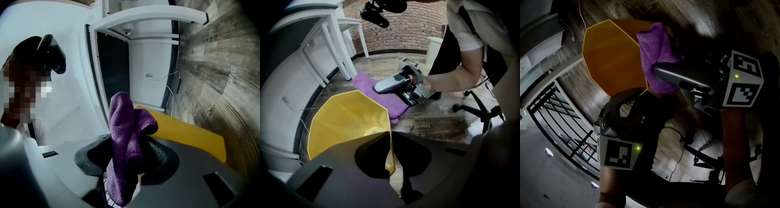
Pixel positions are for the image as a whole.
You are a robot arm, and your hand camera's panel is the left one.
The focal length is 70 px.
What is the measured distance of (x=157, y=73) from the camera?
3.188 ft

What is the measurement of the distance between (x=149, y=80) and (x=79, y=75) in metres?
2.06

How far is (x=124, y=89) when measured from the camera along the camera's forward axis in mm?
1059

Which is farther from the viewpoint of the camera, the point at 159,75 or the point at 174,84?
the point at 159,75

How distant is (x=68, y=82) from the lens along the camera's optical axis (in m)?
1.94

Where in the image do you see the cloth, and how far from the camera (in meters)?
(123,120), 0.091 meters

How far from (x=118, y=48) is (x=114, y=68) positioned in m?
0.26

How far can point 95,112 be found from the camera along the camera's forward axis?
7.977 ft

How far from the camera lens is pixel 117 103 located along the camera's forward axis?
10.3 centimetres

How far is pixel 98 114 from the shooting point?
2431 mm

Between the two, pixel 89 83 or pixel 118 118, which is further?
pixel 89 83

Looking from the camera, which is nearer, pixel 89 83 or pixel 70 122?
pixel 89 83

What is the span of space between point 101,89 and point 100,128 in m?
3.05

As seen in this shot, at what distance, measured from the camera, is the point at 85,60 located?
134.2cm

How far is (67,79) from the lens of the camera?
6.109 ft

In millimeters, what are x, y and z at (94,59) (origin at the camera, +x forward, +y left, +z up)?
(415, 262, 337)

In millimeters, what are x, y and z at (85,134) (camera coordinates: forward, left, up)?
(2875, 2187, -1544)

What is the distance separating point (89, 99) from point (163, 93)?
86.92 inches
